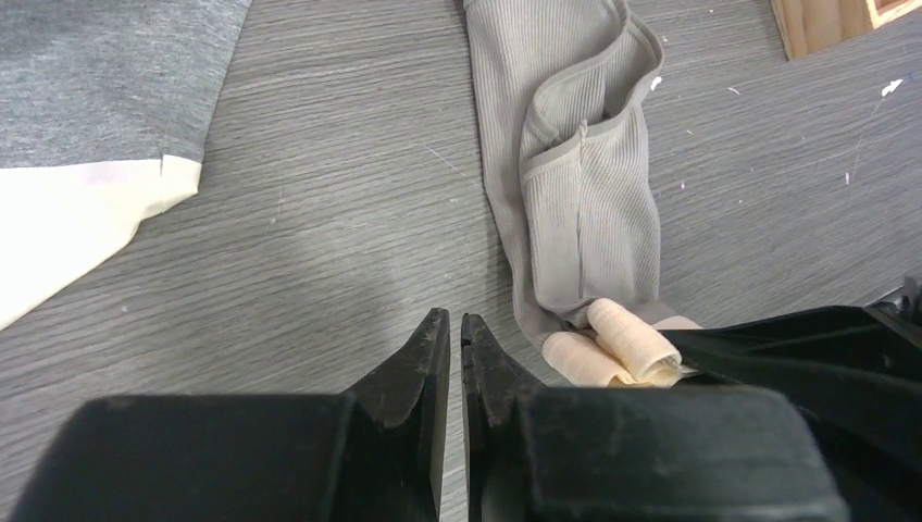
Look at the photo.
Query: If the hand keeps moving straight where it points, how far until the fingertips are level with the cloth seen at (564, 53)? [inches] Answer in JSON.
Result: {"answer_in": 5.8}
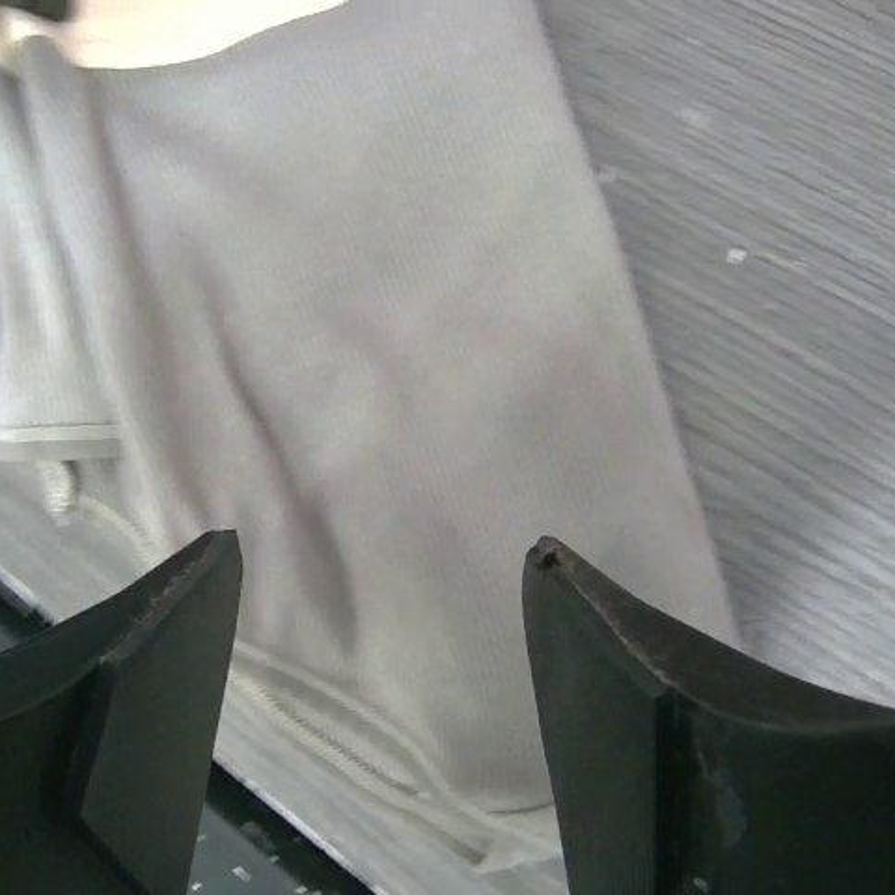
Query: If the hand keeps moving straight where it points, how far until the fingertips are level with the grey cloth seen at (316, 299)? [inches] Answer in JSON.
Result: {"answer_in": 3.2}
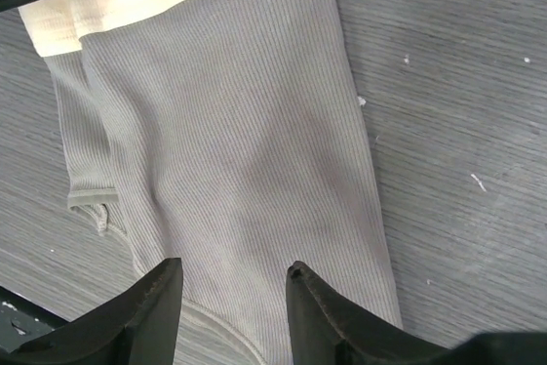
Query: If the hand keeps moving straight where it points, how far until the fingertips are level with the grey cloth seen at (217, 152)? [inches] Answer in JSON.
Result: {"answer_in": 3.3}
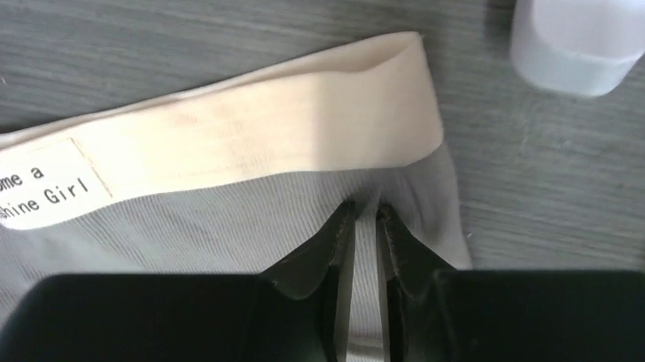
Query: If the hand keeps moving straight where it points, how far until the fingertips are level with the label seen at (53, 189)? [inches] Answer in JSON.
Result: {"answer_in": 0.3}
